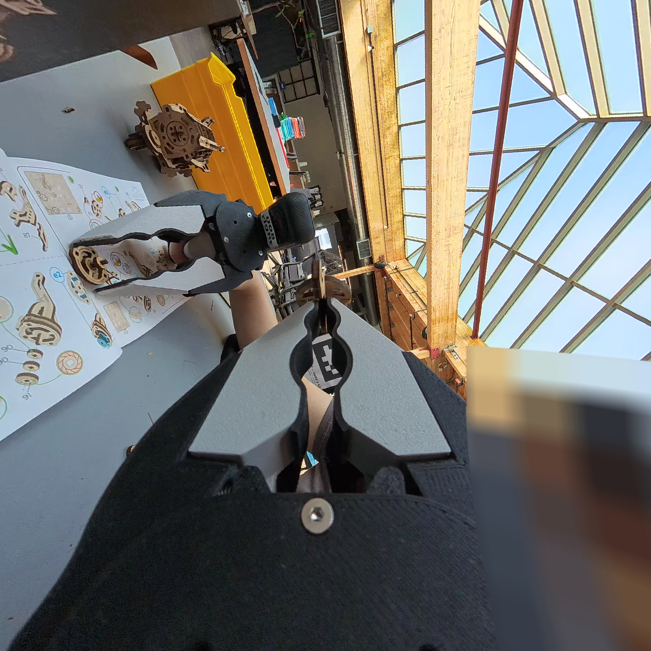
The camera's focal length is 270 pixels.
Operator: What's nearer the camera in this picture, the spot at (x=645, y=155) or the spot at (x=221, y=279)? Reply in plain English.
Robot: Comparing the spot at (x=645, y=155) and the spot at (x=221, y=279), the smaller distance from the camera belongs to the spot at (x=221, y=279).
Operator: Out of the spot at (x=216, y=464) and the spot at (x=630, y=20), which is closer in? Reply in plain English.
Robot: Of the spot at (x=216, y=464) and the spot at (x=630, y=20), nearest the camera position is the spot at (x=216, y=464).
Operator: So how far is the spot at (x=645, y=155) from the spot at (x=221, y=279)? Reply in plain English.
Robot: The direct distance between the spot at (x=645, y=155) and the spot at (x=221, y=279) works out to 660.3 centimeters.
